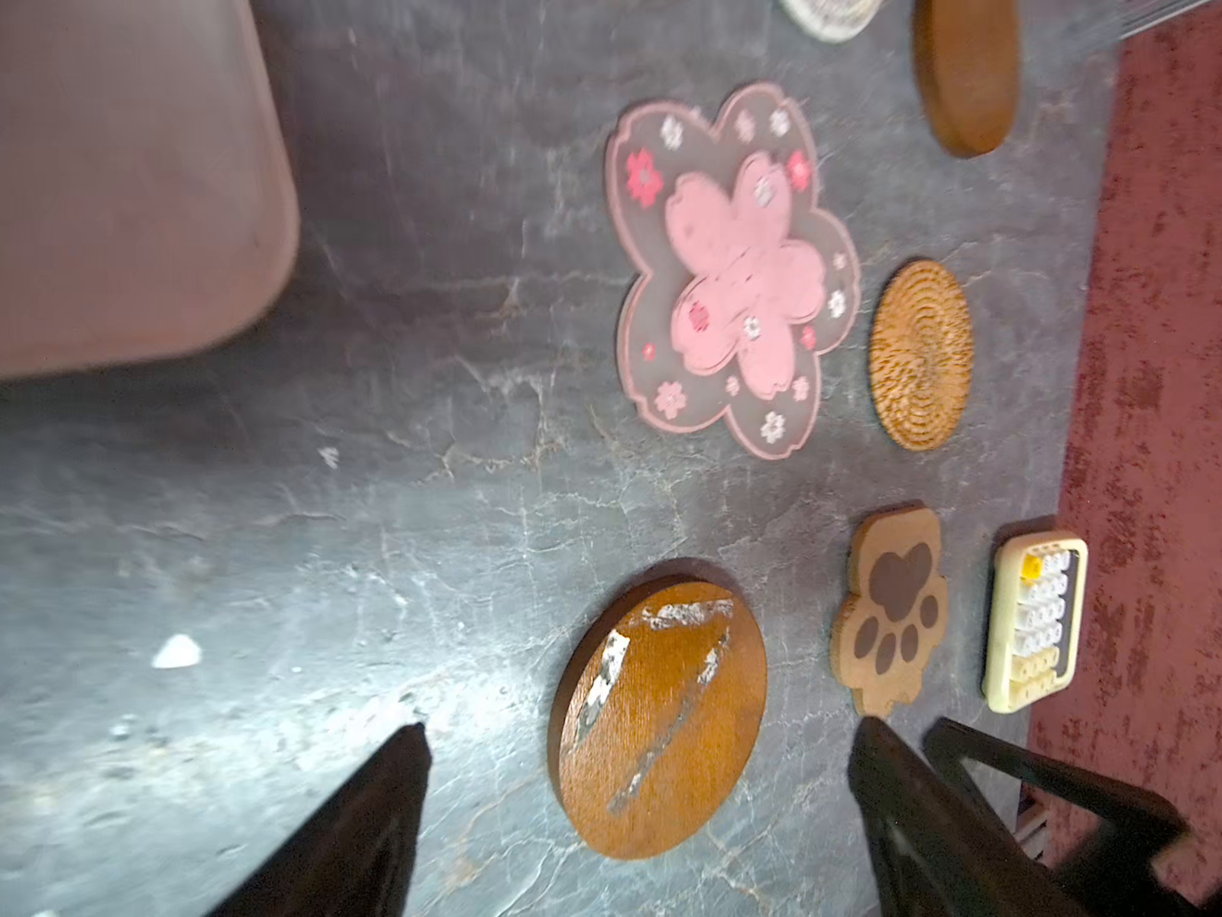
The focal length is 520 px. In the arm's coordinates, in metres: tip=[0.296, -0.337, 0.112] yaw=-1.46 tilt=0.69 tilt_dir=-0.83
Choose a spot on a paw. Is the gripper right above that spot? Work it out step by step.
Paw: at (892, 612)
Going straight down, the gripper lands at: (470, 593)
Offset right in the image ≈ 0.249 m
Offset up in the image ≈ -0.057 m
Image right, in the arm's axes = (cos(yaw), sin(yaw)) = (cos(-1.46), sin(-1.46)) = (0.111, -0.994)
Image up, in the arm's axes = (-sin(yaw), cos(yaw)) = (0.994, 0.111)
Move = offset right × image right + offset up × image up = 0.249 × (0.111, -0.994) + (-0.057) × (0.994, 0.111) = (-0.029, -0.254) m
Target = tip + move = (0.296, -0.337) + (-0.029, -0.254) = (0.267, -0.591) m
Length of the move = √((-0.029)² + (-0.254)²) = 0.256 m
Lined up (within 0.02 m)? 0.256 ≥ 0.02, so no
